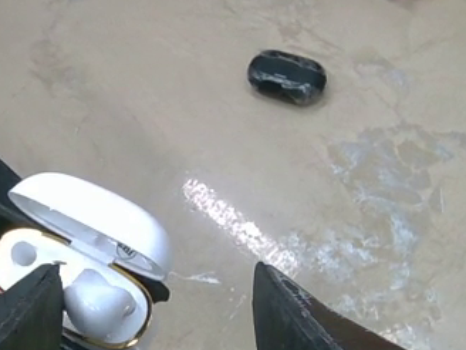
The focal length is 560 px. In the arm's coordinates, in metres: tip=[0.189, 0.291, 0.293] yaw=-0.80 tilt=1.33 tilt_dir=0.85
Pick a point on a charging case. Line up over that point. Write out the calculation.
Charging case: pixel (103, 242)
Where the gripper would land: (158, 276)
Gap right in the picture ≈ -0.019 m
Gap up in the picture ≈ 0.015 m
Picture right, in the arm's axes = (cos(yaw), sin(yaw)) = (cos(-0.80), sin(-0.80)) = (0.697, -0.717)
Picture up, in the arm's axes = (-sin(yaw), cos(yaw)) = (0.717, 0.697)
Move = gap right × picture right + gap up × picture up = -0.019 × (0.697, -0.717) + 0.015 × (0.717, 0.697) = (-0.002, 0.024) m
New position = tip + move = (0.189, 0.291) + (-0.002, 0.024) = (0.187, 0.315) m
Distance to move = √((-0.002)² + 0.024²) = 0.024 m
Lined up to begin with (within 0.02 m)? 0.024 ≥ 0.02, so no
